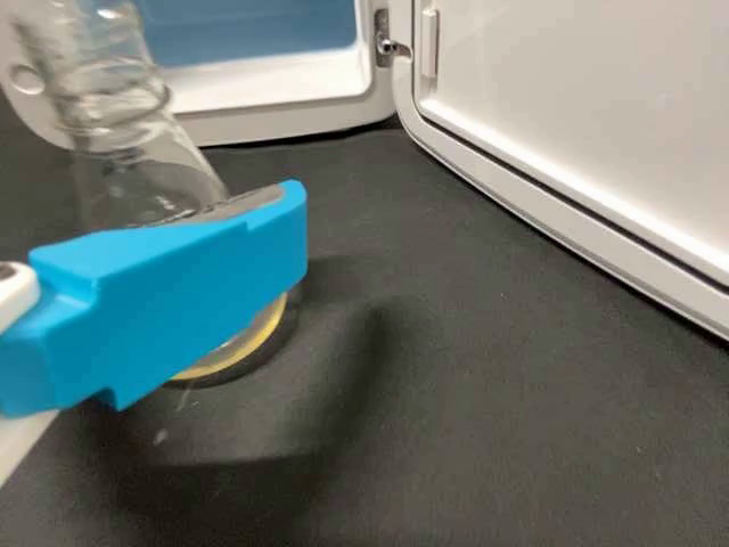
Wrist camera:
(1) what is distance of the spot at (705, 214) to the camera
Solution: Its depth is about 0.180 m.
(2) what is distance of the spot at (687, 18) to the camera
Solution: Its depth is about 0.160 m.
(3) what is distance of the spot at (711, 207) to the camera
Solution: Its depth is about 0.177 m.
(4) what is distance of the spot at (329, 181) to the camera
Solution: Its depth is about 0.320 m.
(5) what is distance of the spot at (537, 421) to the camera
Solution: Its depth is about 0.186 m.
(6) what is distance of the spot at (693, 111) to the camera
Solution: Its depth is about 0.170 m.
